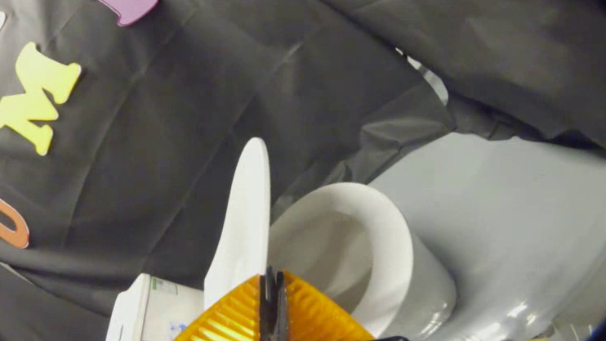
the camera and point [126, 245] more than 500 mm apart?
Yes.
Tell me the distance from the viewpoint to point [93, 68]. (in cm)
61.3 cm.
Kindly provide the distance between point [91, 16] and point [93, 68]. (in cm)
24.1 cm.
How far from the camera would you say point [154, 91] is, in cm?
75.9 cm.
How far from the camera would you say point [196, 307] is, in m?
0.485 m.
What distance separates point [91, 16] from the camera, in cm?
51.5 cm.
